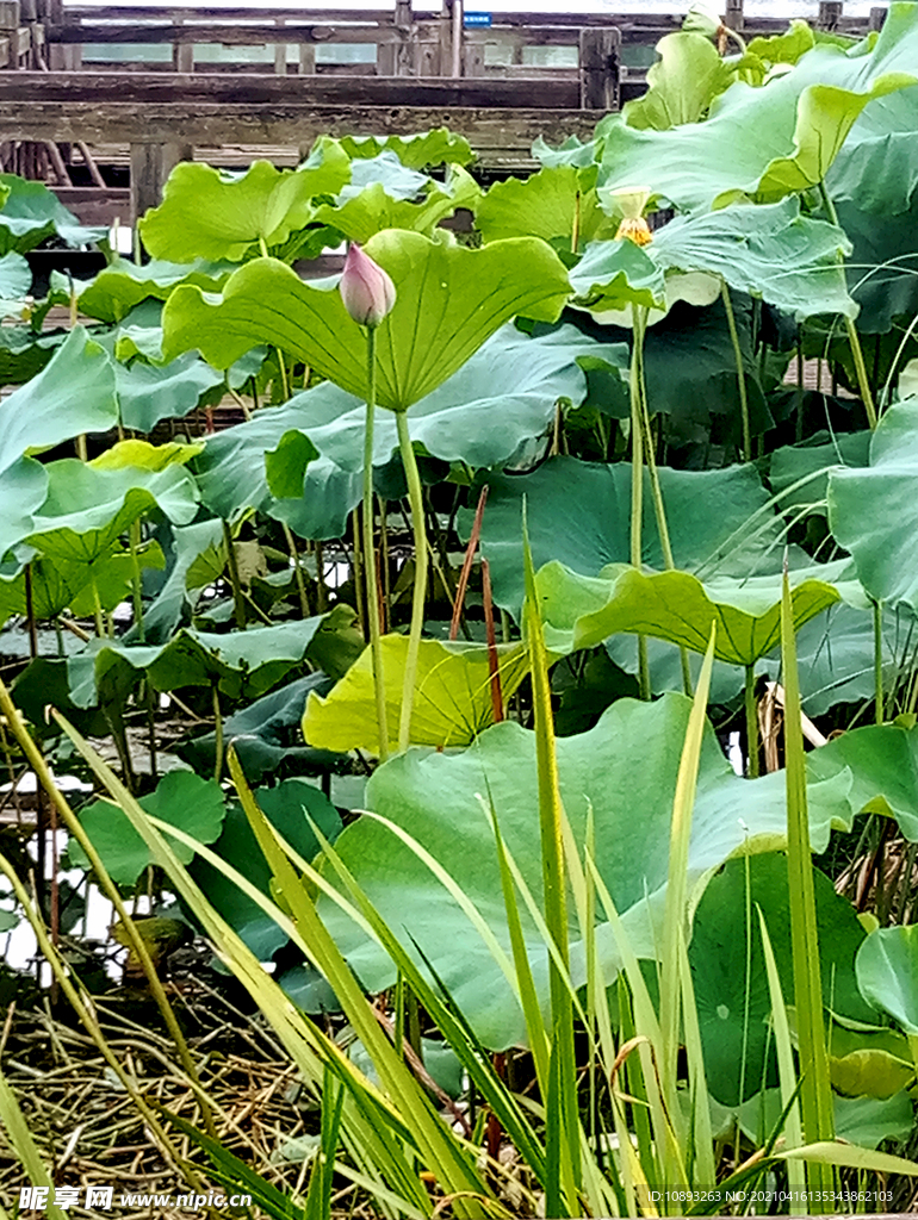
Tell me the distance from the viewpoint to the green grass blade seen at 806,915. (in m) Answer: 1.46 meters
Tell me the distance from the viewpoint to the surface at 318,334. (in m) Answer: 2.12 meters
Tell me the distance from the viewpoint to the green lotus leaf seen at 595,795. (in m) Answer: 1.92 meters
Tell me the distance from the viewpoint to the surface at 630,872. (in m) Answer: 1.87 meters
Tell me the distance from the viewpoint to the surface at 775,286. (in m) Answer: 2.34 meters
